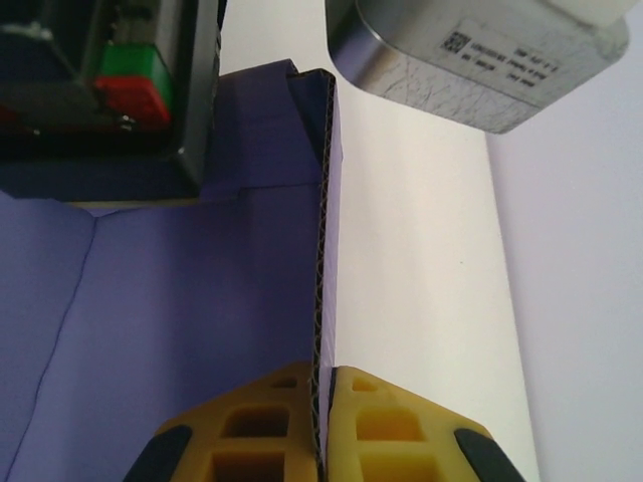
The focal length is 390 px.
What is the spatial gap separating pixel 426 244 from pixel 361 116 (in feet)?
0.398

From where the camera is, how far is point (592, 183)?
0.381m

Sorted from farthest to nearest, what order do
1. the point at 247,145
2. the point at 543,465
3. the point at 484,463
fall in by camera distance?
the point at 543,465
the point at 247,145
the point at 484,463

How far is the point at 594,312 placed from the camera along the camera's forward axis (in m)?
0.399

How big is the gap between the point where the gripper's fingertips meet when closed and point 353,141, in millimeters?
213

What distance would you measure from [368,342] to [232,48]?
199mm

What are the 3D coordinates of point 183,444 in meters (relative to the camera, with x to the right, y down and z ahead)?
(-0.022, 0.032, 0.060)

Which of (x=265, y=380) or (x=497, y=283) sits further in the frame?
(x=497, y=283)

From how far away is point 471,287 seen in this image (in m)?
0.390

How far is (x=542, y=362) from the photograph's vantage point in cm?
44.7

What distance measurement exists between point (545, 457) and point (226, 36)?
55.0cm

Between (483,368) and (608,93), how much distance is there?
0.285 m

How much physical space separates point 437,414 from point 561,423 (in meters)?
0.487

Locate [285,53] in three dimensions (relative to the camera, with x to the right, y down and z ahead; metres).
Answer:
(-0.023, -0.114, 0.239)

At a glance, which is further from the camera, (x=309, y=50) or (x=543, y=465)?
(x=543, y=465)

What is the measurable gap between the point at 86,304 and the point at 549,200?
427 mm

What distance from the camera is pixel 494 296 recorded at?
1.404 ft

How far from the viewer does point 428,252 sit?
336mm

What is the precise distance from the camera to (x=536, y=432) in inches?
18.38

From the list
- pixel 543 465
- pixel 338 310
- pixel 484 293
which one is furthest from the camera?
pixel 543 465

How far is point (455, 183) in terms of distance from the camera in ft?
1.271

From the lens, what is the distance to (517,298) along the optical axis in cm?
45.4

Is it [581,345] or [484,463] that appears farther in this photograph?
[581,345]

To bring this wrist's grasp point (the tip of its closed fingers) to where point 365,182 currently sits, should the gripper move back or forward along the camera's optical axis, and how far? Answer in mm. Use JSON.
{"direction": "forward", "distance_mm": 190}

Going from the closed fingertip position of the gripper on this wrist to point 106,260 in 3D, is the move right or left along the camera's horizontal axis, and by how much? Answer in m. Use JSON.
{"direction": "left", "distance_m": 0.088}

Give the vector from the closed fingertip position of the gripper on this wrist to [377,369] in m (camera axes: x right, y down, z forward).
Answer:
(0.036, 0.054, 0.179)

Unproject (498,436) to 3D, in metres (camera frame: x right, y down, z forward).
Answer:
(0.181, 0.203, 0.402)
